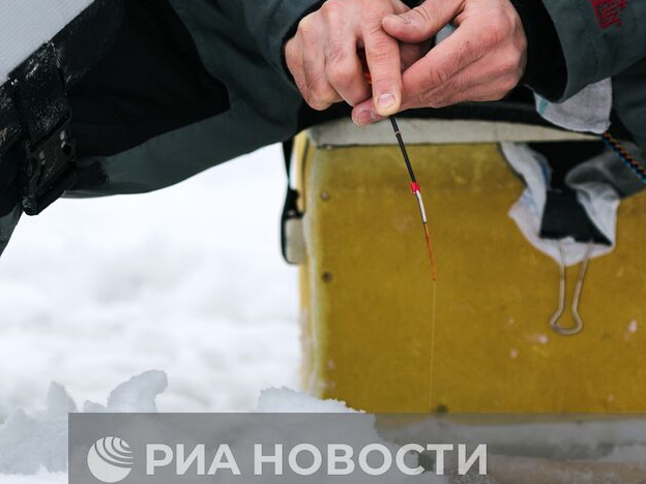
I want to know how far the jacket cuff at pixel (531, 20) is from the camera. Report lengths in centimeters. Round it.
Roughly 145 cm.
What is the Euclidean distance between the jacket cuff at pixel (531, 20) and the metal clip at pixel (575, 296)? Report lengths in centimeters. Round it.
Roughly 35 cm.
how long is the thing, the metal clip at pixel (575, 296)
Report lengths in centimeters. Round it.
Roughly 8 cm.
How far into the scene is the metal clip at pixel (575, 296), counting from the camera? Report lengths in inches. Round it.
Roughly 68 in.
